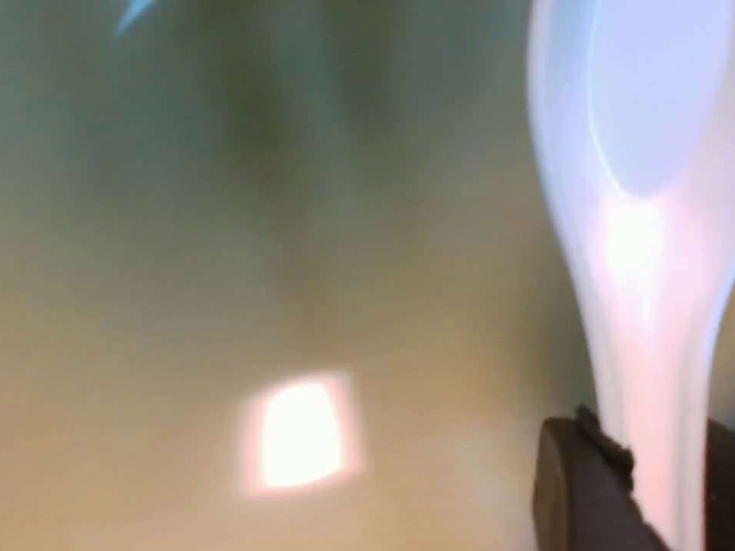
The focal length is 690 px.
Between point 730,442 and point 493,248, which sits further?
point 493,248

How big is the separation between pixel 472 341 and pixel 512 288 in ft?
0.064

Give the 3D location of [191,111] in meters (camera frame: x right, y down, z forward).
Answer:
(-0.040, -0.037, 0.156)

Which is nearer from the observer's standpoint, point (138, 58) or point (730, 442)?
point (730, 442)

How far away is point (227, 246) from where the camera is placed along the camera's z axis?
173mm

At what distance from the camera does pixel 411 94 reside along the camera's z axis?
0.162m

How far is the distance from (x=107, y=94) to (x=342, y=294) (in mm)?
75

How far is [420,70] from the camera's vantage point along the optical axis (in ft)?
0.521

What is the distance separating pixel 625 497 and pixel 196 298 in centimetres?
11.7

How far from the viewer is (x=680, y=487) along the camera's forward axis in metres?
0.111

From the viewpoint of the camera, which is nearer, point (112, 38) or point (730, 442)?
point (730, 442)

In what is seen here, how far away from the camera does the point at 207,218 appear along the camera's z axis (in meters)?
0.168

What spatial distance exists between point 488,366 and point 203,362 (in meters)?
0.083

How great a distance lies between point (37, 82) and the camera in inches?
5.84

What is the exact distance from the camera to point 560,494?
0.357 ft

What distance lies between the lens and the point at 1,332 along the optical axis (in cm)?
17.2

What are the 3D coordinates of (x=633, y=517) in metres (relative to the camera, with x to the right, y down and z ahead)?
(0.034, 0.031, 0.088)

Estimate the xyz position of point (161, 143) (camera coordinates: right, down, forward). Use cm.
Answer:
(-4.7, -3.0, 15.8)

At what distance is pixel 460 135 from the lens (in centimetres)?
16.9

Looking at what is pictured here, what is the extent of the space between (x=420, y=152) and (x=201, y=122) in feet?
0.171

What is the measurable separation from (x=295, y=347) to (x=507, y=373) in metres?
0.066
